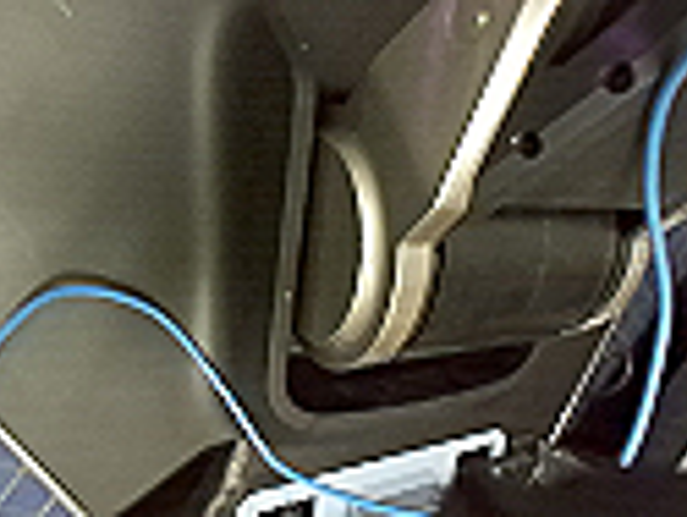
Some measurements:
Say the depth of the spot at pixel x=535, y=272. [m] Leave out the unit. 0.235
Which is farther away in this picture, the spot at pixel x=332, y=349 or the spot at pixel x=332, y=420? spot at pixel x=332, y=420
distance camera the spot at pixel x=101, y=272
[m] Leave out the unit. 0.223
